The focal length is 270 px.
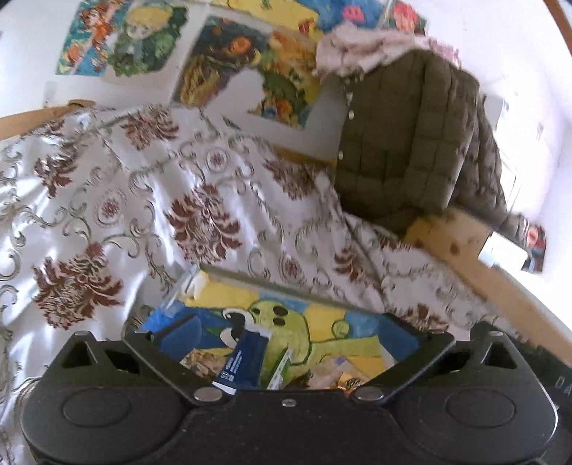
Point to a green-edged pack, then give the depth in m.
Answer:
[283,370], 0.304 m

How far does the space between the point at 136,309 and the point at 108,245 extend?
0.456ft

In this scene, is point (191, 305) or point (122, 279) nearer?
point (122, 279)

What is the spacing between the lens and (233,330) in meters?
0.387

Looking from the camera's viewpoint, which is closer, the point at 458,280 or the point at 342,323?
the point at 342,323

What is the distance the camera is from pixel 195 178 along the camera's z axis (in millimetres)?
566

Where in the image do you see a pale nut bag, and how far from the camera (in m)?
(198, 363), 0.278 m

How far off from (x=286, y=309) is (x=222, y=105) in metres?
0.822

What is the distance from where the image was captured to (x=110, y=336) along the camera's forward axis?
269 mm

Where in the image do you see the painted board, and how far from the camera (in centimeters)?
[323,326], 44.2 centimeters

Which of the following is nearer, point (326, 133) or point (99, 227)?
point (99, 227)

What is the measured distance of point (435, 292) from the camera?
514 mm

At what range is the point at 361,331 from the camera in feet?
1.464

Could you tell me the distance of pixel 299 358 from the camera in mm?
368

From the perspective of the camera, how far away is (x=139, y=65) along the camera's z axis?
0.775 m

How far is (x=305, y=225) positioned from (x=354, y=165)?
319 millimetres

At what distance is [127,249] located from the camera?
0.420 meters

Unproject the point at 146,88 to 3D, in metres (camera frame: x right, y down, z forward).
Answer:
(-0.518, -0.544, 0.826)

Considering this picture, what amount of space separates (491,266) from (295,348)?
0.472 m

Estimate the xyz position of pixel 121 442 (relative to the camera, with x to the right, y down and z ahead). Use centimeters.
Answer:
(-3.4, 4.1, 3.5)
